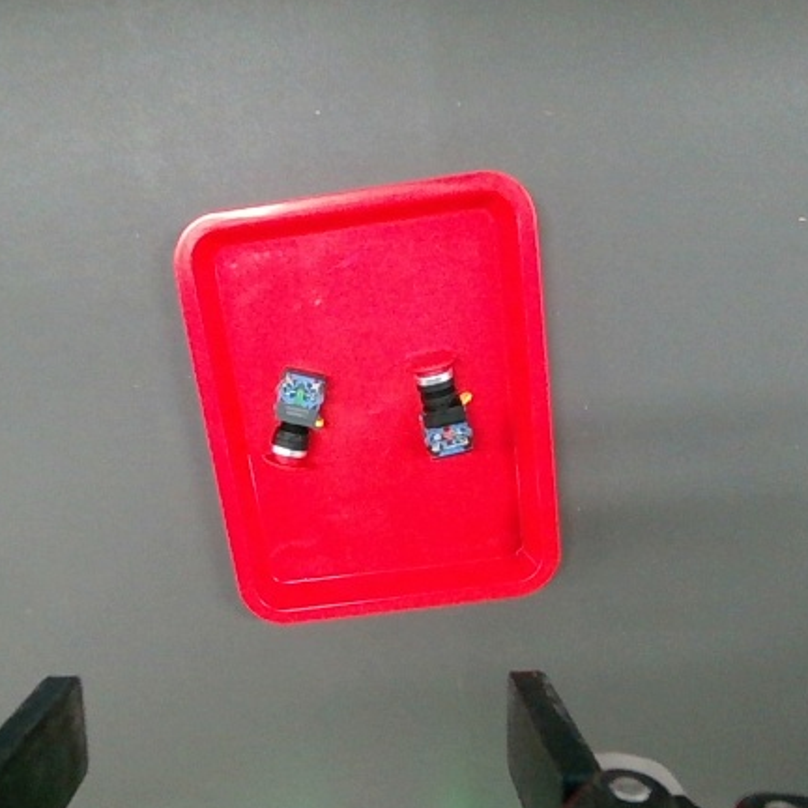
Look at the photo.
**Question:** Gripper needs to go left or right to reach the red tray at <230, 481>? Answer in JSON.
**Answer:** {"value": "left"}

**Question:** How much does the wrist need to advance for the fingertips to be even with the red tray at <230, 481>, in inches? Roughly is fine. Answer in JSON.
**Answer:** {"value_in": 16}

